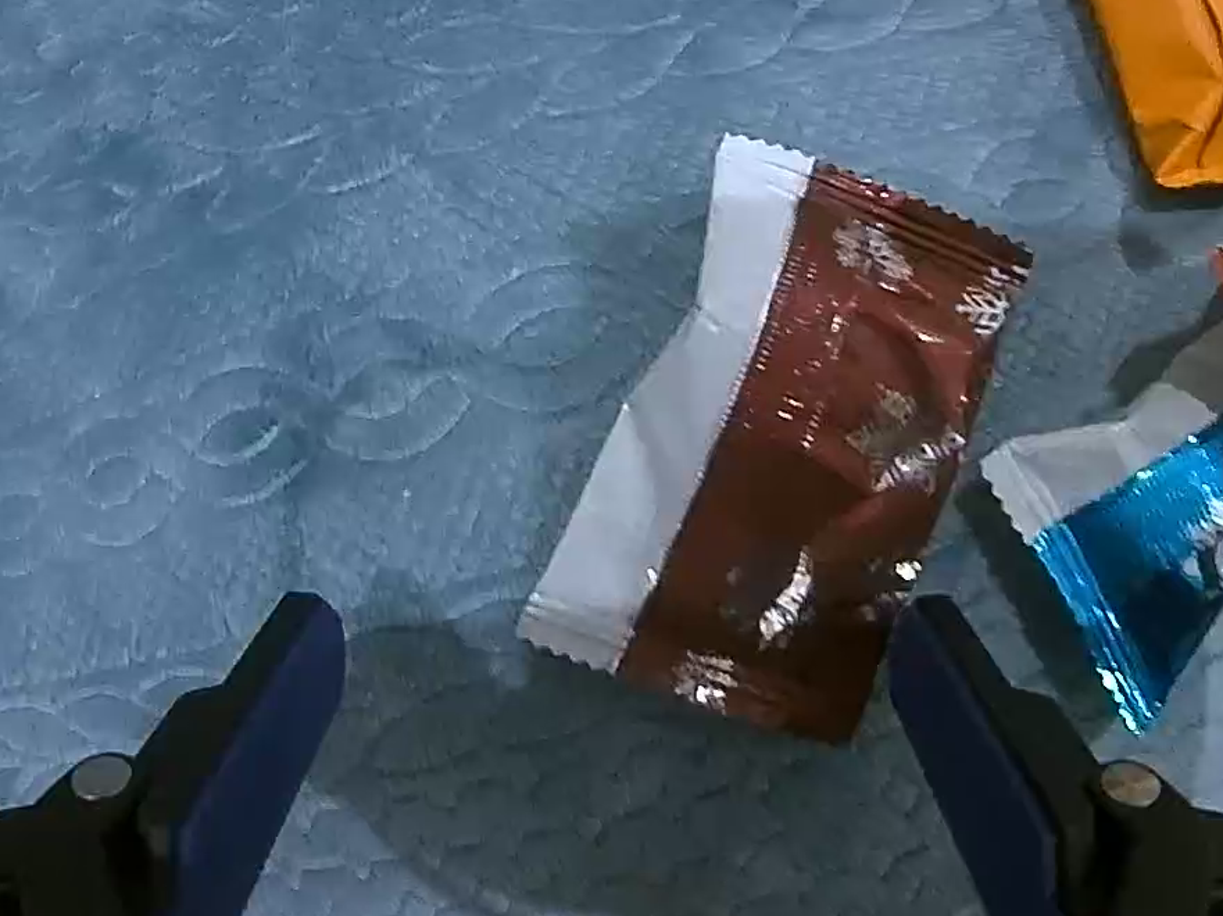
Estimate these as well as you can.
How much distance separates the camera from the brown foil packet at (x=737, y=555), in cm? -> The depth is 11.3 cm.
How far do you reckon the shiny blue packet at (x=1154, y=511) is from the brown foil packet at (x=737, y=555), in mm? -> They're about 61 mm apart.
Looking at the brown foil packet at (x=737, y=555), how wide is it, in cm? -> 4.5 cm, roughly.
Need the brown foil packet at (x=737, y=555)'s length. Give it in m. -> Around 0.076 m long.
